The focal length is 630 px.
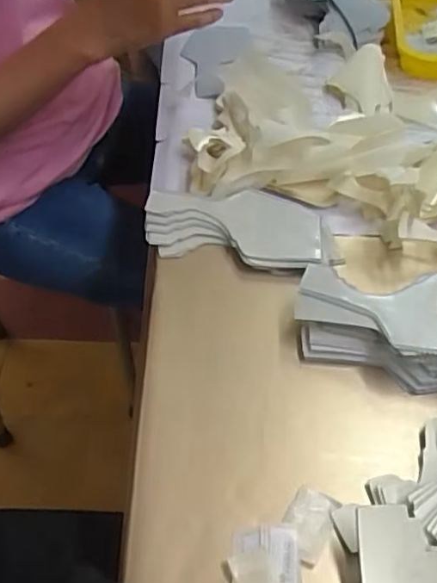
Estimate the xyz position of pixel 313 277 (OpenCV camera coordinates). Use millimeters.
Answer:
(87, -12, 575)

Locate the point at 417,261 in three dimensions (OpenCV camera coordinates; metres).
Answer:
(0.206, -0.031, 0.645)

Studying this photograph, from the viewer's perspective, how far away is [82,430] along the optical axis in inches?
49.78

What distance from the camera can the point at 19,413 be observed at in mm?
1290

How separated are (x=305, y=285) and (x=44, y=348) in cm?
88.6

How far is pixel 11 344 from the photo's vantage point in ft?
4.400

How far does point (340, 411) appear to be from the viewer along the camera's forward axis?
0.532 metres

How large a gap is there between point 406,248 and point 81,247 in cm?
40.6

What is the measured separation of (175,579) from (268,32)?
713 mm

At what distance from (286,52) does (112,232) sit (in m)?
0.337

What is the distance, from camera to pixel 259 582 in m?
0.436

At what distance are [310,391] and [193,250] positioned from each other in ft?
0.617

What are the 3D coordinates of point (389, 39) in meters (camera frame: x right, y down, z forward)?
(0.240, -0.354, 0.886)

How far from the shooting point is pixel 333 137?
682 millimetres

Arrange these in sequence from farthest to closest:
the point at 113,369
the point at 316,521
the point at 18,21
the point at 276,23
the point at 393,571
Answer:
the point at 113,369 → the point at 276,23 → the point at 18,21 → the point at 316,521 → the point at 393,571

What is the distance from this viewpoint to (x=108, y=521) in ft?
2.038

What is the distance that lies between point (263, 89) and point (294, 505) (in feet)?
1.518

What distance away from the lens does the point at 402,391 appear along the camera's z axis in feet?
1.788

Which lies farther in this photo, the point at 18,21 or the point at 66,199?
the point at 66,199

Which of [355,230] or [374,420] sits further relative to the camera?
[355,230]

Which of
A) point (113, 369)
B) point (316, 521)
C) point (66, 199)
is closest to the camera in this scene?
point (316, 521)

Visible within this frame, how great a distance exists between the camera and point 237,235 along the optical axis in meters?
0.633

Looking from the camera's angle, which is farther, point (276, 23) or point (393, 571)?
point (276, 23)
